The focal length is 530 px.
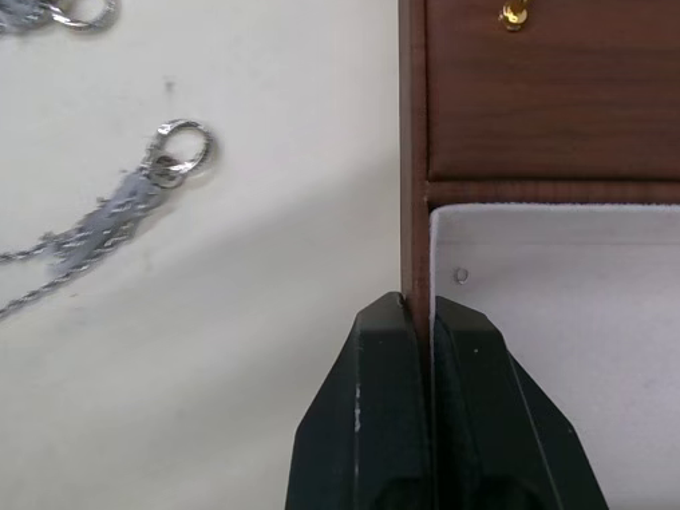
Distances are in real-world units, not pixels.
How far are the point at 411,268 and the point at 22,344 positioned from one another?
0.13m

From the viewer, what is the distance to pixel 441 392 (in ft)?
0.24

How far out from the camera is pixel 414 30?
0.09 m

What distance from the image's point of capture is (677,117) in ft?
0.28

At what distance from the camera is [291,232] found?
160mm

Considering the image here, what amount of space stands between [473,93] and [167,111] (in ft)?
0.38

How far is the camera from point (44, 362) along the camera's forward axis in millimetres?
153

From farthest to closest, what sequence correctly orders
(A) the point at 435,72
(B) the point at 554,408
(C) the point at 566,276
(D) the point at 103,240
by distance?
(D) the point at 103,240, (C) the point at 566,276, (A) the point at 435,72, (B) the point at 554,408

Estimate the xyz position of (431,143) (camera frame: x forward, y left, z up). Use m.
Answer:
(0.085, -0.015, 0.018)

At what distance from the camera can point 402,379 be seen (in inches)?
2.64

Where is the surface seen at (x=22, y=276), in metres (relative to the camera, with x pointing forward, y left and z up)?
(0.159, 0.094, -0.006)

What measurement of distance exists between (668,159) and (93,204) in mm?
153

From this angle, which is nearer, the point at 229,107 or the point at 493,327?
the point at 493,327

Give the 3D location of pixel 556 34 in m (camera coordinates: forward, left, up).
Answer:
(0.089, -0.038, 0.039)

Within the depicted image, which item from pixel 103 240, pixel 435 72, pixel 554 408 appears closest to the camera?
pixel 554 408

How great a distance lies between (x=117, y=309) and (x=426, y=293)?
10.8 centimetres

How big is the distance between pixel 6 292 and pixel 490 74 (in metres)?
0.15

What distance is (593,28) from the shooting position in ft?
0.29

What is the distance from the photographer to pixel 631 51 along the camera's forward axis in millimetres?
88

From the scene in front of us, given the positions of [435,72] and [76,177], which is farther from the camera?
[76,177]

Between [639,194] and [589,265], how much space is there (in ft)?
0.09

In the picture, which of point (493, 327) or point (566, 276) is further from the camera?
point (566, 276)

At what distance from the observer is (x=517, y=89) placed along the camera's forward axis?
0.286 ft
